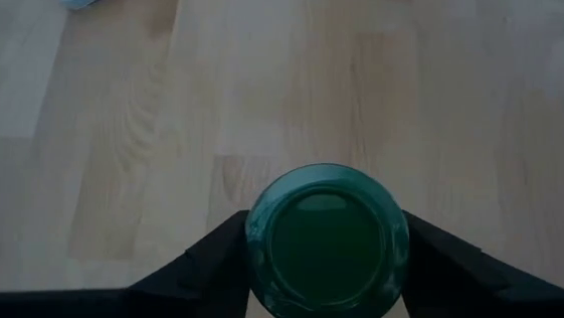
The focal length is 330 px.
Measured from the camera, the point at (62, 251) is 20 centimeters away.
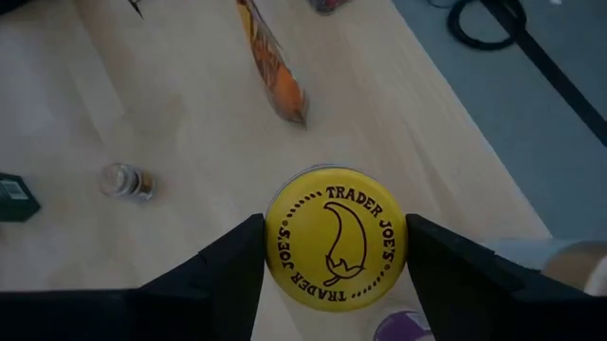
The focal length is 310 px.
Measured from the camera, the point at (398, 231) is 10 centimeters away.
